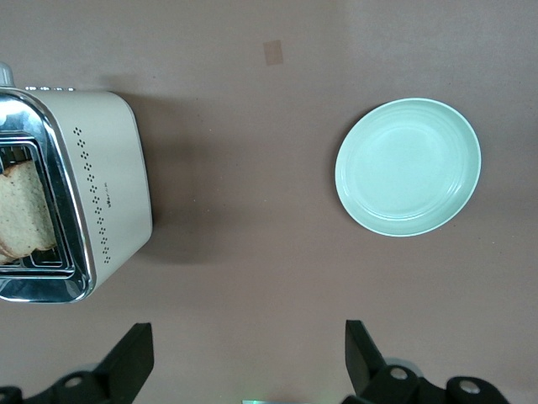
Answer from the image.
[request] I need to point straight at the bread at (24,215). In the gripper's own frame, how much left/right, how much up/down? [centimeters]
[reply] left by 25.5 centimeters and up by 3.6 centimeters
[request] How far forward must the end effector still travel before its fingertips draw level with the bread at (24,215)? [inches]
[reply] 7.3 inches
